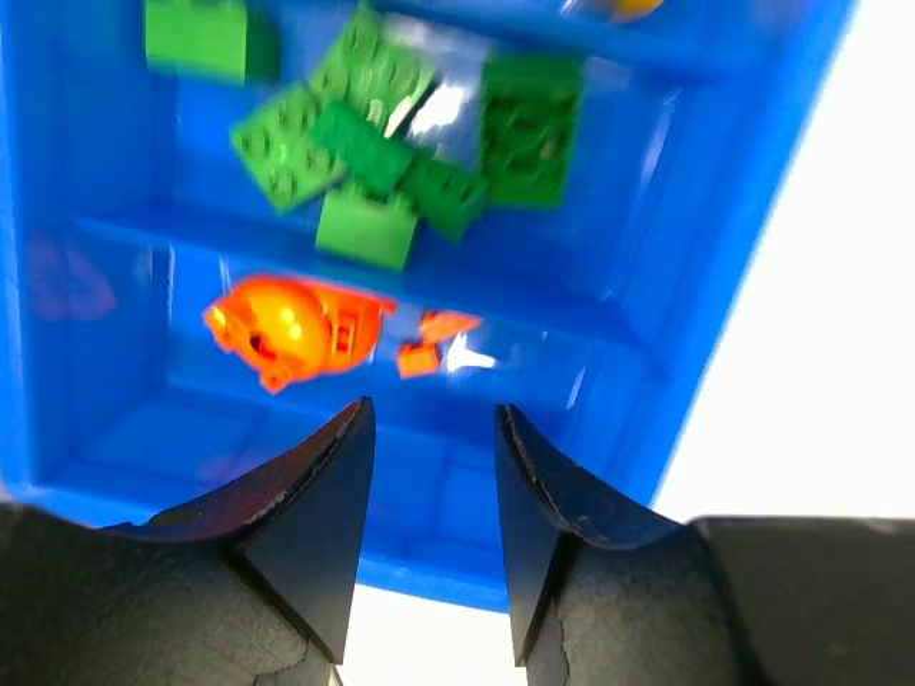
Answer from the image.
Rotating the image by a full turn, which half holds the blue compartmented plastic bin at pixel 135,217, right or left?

Left

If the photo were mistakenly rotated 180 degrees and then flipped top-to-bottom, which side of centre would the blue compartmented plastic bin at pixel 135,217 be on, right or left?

Right

